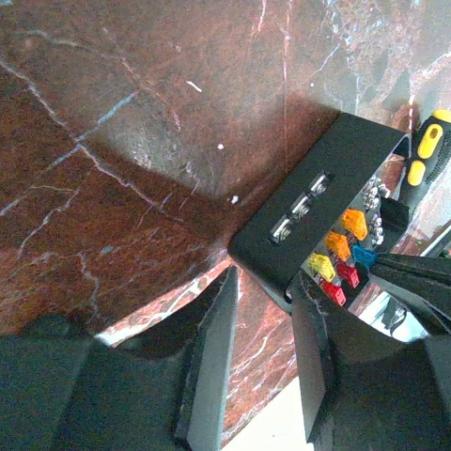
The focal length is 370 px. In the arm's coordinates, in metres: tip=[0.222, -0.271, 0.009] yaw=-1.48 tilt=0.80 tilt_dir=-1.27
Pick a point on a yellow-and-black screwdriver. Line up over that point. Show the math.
Yellow-and-black screwdriver: pixel (434, 141)
Going straight down, the gripper lands at: (249, 270)
Error right in the picture ~ 0.158 m
Error up in the picture ~ 0.000 m
Picture right, in the arm's axes = (cos(yaw), sin(yaw)) = (cos(-1.48), sin(-1.48)) = (0.091, -0.996)
Picture up, in the arm's axes = (-sin(yaw), cos(yaw)) = (0.996, 0.091)
Move = error right * picture right + error up * picture up = 0.158 * (0.091, -0.996) + 0.000 * (0.996, 0.091) = (0.014, -0.157) m
Target = tip + move = (0.222, -0.271) + (0.014, -0.157) = (0.236, -0.428) m
Length of the move = sqrt(0.014**2 + (-0.157)**2) = 0.158 m
Lined up before moving (within 0.02 m)? 0.158 >= 0.02, so no
